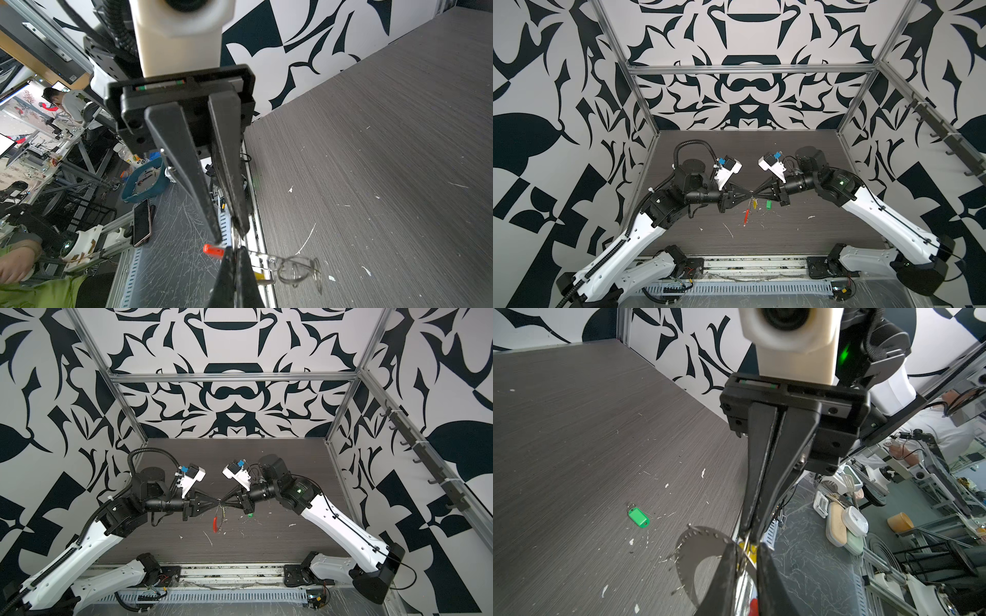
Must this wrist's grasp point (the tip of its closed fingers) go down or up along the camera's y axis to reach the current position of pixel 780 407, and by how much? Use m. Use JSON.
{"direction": "up", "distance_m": 0.081}

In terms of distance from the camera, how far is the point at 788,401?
0.113 metres

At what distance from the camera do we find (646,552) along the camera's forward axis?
13.60 inches

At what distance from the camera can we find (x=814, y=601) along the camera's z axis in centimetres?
46.5

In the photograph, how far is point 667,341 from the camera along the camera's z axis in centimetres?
69.4

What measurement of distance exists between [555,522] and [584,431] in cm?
20.5

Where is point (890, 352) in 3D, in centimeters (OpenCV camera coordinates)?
(15.4, -10.3, 18.4)

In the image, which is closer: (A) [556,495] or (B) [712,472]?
(A) [556,495]

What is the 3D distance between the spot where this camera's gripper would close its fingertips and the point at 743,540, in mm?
7

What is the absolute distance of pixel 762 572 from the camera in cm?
7.0

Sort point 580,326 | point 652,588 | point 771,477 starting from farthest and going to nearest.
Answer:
point 580,326, point 652,588, point 771,477

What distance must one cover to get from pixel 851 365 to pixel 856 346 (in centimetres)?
1.7

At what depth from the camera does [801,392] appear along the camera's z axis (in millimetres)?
121

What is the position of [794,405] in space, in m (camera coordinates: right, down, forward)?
(0.031, -0.030, 0.111)

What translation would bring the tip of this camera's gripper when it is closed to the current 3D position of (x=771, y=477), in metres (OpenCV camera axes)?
(0.016, -0.039, 0.008)

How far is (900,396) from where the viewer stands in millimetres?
300

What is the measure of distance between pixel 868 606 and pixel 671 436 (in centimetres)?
80.8

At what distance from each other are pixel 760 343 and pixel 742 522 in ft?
0.283

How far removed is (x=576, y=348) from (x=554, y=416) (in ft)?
0.969

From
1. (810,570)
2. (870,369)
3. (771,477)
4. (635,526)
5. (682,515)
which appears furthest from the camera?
(810,570)

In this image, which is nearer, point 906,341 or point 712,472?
point 906,341

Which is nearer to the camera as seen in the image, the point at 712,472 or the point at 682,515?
the point at 682,515

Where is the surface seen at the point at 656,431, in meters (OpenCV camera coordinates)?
(-0.274, -0.069, 0.524)

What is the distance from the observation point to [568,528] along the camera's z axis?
30.8cm

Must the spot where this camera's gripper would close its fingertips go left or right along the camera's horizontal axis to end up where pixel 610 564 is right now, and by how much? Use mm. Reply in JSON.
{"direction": "left", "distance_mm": 244}

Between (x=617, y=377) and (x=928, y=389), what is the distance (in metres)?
0.989

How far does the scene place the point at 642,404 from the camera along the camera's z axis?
556 mm
